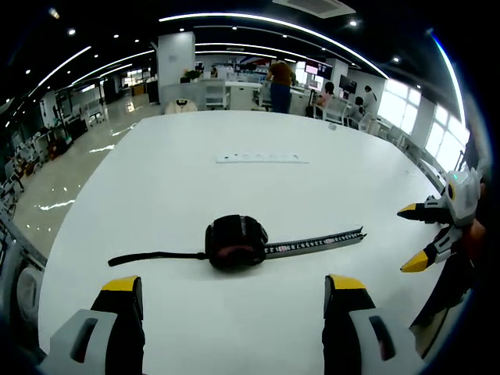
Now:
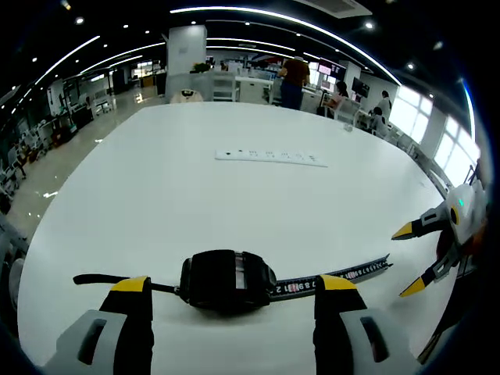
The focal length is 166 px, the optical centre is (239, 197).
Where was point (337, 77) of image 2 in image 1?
[324, 76]
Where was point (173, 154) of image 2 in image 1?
[181, 159]
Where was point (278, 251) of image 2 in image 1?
[269, 224]
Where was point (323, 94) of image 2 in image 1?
[311, 94]
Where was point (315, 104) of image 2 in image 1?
[303, 103]
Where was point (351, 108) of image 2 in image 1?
[340, 105]
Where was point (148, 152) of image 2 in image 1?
[159, 159]
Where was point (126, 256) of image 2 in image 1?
[155, 237]
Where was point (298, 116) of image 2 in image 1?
[286, 120]
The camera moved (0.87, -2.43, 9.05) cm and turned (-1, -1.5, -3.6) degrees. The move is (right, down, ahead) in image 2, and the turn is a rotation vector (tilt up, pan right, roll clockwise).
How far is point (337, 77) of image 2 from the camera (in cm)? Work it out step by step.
Same point in image 1: (324, 76)
Lens distortion: too large to triangulate
Depth by eye: about 230.0 cm
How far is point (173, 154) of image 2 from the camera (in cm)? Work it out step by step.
Same point in image 1: (181, 159)
Lens distortion: too large to triangulate
Depth by eye: about 36.9 cm
